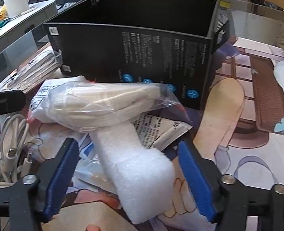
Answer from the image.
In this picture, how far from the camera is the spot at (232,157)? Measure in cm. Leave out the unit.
14.2
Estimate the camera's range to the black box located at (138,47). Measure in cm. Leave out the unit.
15.2
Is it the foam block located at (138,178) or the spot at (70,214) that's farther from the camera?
spot at (70,214)
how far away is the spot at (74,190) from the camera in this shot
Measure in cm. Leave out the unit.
13.2
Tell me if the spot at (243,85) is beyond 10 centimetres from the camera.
Yes.
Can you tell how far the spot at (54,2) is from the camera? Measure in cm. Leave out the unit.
92.0
